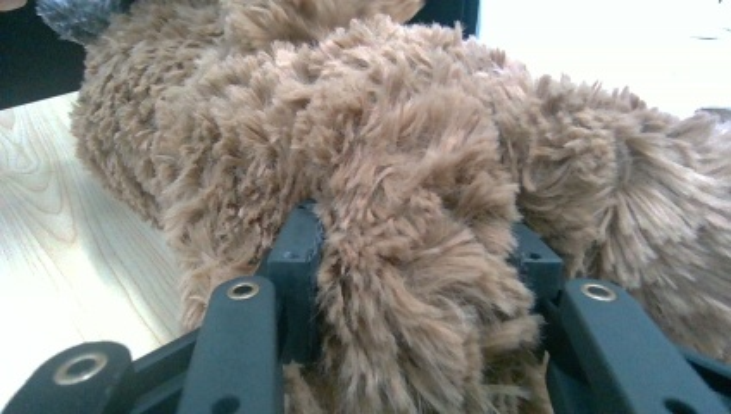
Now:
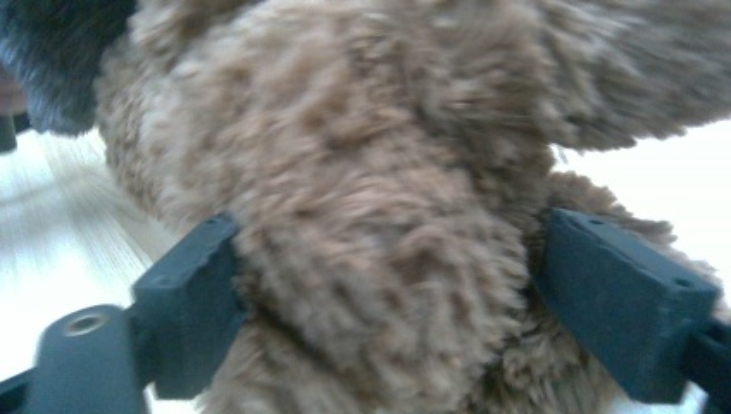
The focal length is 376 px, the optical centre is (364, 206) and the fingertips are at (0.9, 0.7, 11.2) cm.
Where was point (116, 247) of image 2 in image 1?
[19, 242]
